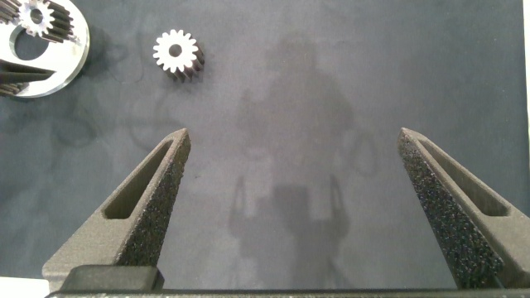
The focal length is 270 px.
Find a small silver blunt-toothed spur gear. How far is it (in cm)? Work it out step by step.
Position in the image: (179, 56)
Edges: (161, 36), (196, 71)
Size in the image = √((196 − 161)² + (71 − 36)²) = 49 px
True size ≈ 5.2 cm
Depth = focal length × true size / size in the image = 270 × 5.2 / 49 = 28.7 cm
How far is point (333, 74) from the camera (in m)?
0.319
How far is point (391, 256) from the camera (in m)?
0.295
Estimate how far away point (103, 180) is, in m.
0.311
